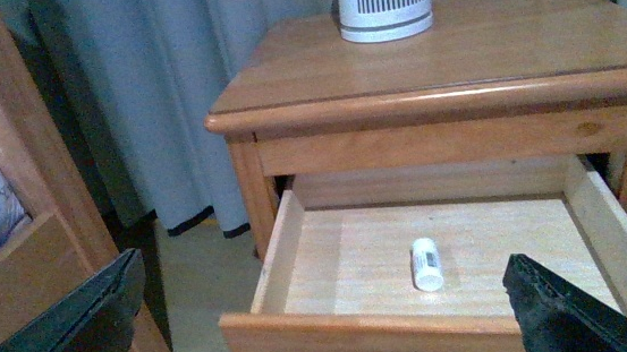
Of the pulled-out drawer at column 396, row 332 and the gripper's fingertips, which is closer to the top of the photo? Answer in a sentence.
The gripper's fingertips are closer to the top edge than the pulled-out drawer at column 396, row 332.

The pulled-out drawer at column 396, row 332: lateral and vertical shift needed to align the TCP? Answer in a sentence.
The lateral and vertical move bringing the gripper in line with the pulled-out drawer at column 396, row 332 is 79 millimeters to the right and 208 millimeters down.

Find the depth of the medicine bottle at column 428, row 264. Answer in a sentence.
From the viewpoint of this photo, the medicine bottle at column 428, row 264 is 499 millimeters away.

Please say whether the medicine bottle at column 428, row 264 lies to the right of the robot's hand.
yes

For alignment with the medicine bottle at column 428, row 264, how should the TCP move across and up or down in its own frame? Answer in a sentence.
The gripper should go 153 millimeters to the right and 267 millimeters down.

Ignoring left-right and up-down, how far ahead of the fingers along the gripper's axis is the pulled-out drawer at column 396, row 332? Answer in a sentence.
In the pointing direction, the distance still to close between the jaws and the pulled-out drawer at column 396, row 332 is 161 millimeters.

